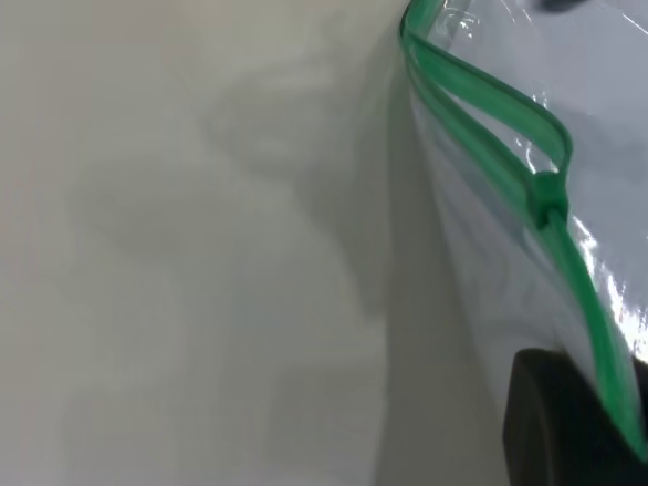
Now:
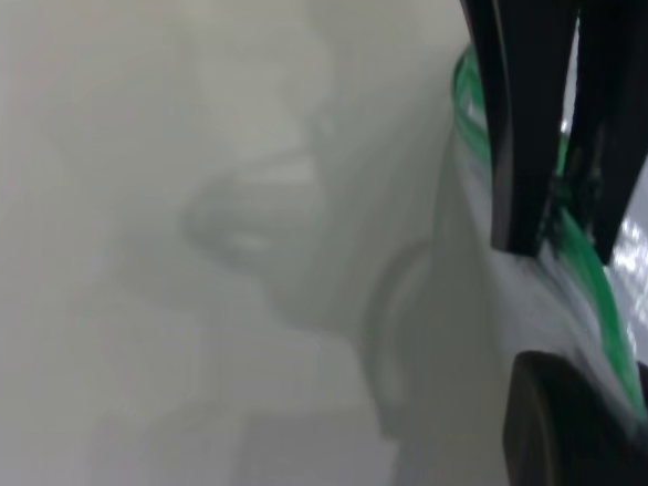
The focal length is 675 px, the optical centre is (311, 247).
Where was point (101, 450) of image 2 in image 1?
[40, 365]
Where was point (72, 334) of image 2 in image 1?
[7, 249]
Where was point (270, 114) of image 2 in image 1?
[220, 22]
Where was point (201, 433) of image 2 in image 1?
[147, 347]
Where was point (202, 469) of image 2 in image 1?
[148, 383]
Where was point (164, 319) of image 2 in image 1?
[106, 233]
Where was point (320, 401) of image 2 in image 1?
[270, 315]
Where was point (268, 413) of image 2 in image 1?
[216, 327]
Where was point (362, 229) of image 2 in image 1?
[316, 143]
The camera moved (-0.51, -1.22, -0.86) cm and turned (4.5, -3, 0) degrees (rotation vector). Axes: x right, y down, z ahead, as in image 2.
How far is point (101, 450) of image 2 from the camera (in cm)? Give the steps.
Same point in image 1: (40, 365)
Lens distortion: small
Without the rotation = (40, 365) rotated by (-4.5, 3, 0) degrees = (76, 418)
Disparity in y = 418 - 450 = -32 px
Pixels from centre = 418 - 247 = 171 px
Depth = (focal length × move down - pixels from centre × move ahead) / disparity = (675 × (-1.22) - 171 × (-0.86)) / (-32) = (-823.5 - (-147.06)) / (-32) = -676.44 / (-32) = 21.1 cm
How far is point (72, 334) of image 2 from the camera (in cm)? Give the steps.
Same point in image 1: (7, 249)
Lens distortion: small
Without the rotation = (7, 249) rotated by (-4.5, 3, 0) degrees = (48, 302)
Disparity in y = 302 - 334 = -32 px
Pixels from centre = 302 - 247 = 55 px
Depth = (focal length × move down - pixels from centre × move ahead) / disparity = (675 × (-1.22) - 55 × (-0.86)) / (-32) = (-823.5 - (-47.3)) / (-32) = -776.2 / (-32) = 24.3 cm
